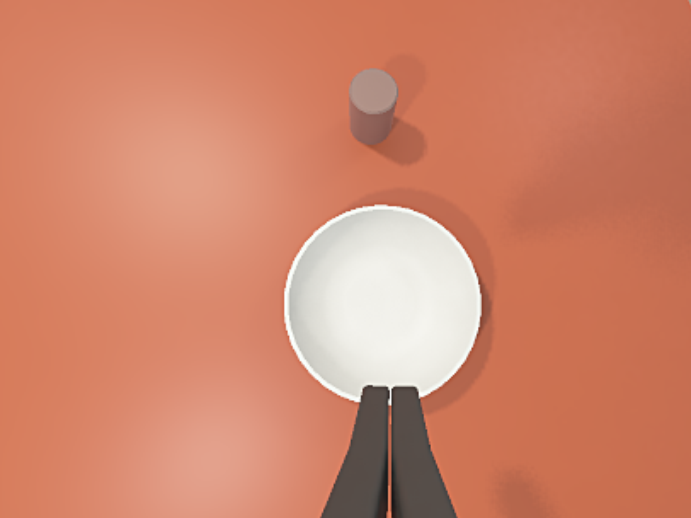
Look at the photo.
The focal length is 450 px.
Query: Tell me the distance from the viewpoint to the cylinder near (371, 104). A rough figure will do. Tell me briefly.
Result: Approximately 31 cm.
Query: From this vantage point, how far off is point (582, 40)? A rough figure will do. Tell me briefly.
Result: Point (582, 40) sits about 38 cm away.
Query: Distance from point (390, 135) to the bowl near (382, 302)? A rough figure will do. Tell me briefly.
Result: Somewhere around 14 cm.
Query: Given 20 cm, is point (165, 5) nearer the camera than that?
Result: no
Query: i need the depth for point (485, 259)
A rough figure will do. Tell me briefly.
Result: Point (485, 259) sits about 36 cm away.
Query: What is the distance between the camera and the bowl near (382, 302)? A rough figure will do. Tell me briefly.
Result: Estimated at 35 cm.
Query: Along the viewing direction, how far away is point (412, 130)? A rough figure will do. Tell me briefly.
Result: About 37 cm from the camera.
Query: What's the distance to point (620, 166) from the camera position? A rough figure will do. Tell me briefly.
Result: 37 cm.
